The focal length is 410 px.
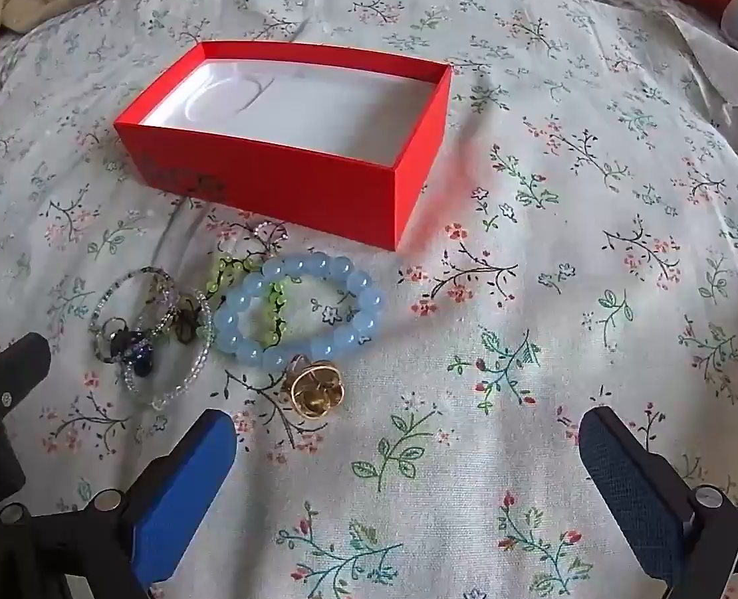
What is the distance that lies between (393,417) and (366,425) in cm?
1.2

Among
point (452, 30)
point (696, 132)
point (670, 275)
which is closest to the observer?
point (670, 275)

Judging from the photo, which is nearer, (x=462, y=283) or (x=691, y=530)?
(x=691, y=530)

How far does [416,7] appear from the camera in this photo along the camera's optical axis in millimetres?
350

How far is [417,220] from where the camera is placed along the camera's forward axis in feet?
0.705

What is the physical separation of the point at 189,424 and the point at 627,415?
0.199 m

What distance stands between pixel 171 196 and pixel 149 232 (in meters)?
0.030

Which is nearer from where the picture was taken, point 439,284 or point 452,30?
point 439,284

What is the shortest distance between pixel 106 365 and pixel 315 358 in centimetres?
12.0

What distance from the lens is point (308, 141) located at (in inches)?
7.65

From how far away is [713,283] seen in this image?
0.186 meters

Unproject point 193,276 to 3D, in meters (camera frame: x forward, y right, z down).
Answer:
(0.205, -0.094, -0.012)

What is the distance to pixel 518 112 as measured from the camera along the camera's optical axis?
0.839 feet

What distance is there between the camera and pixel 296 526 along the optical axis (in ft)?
0.455

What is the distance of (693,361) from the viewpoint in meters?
0.167

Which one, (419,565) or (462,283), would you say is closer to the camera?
(419,565)

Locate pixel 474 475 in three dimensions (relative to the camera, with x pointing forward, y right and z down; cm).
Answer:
(15.1, 4.1, 7.1)

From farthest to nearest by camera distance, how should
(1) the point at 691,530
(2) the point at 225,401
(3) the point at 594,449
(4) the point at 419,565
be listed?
(2) the point at 225,401, (4) the point at 419,565, (3) the point at 594,449, (1) the point at 691,530

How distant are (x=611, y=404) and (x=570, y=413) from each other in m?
0.023

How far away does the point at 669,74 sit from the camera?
0.309 meters

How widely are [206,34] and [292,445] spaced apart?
0.446 m

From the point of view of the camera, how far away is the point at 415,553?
135mm

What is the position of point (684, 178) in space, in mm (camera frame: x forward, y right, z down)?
(228, 231, -90)
